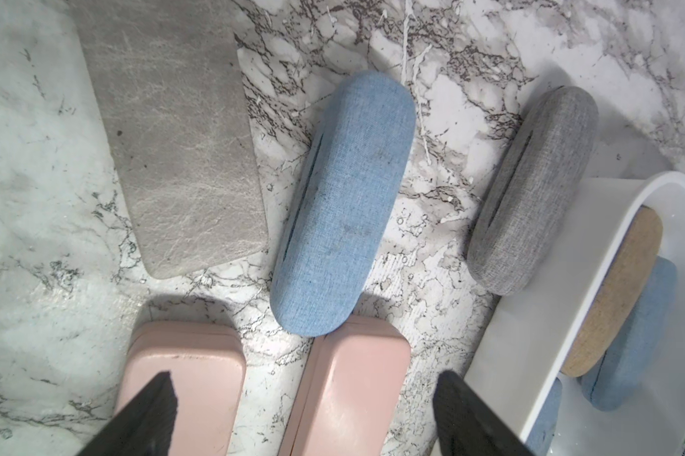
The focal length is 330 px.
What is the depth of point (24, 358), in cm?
18.3
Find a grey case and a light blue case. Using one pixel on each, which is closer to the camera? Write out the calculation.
Grey case: pixel (543, 164), depth ≈ 23.8 cm
Light blue case: pixel (352, 173), depth ≈ 18.8 cm
Compare the depths: 18.8 < 23.8
Closer to the camera: light blue case
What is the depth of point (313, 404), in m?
0.221
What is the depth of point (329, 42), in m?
0.207
